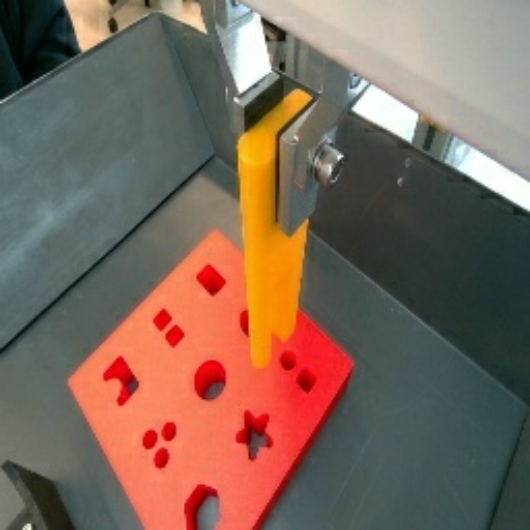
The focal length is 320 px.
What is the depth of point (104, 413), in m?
0.341
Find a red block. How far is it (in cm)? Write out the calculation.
Position in the image: (174, 402)
Edges: (124, 323), (287, 480)
Span in the image = √((287 - 124)² + (480 - 323)²) = 226 px
Real span ≈ 22.9 cm
Depth = focal length · real span / span in the image = 320 · 22.9 / 226 = 32.4 cm
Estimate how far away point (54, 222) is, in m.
0.466
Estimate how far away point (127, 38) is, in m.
0.509
